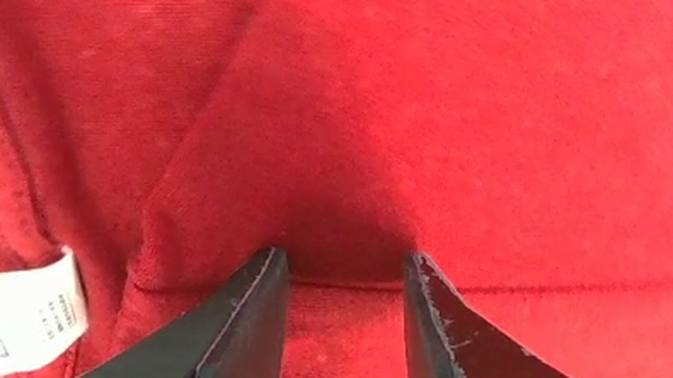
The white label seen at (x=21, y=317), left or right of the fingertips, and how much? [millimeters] It comes to 63 millimeters left.
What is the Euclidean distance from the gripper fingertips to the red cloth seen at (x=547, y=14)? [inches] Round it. About 3 inches from the red cloth seen at (x=547, y=14).
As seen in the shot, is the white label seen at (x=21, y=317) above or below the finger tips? The white label seen at (x=21, y=317) appears below the finger tips in the shot.
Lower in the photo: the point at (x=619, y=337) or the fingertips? In the photo, the point at (x=619, y=337) appears lower than the fingertips.
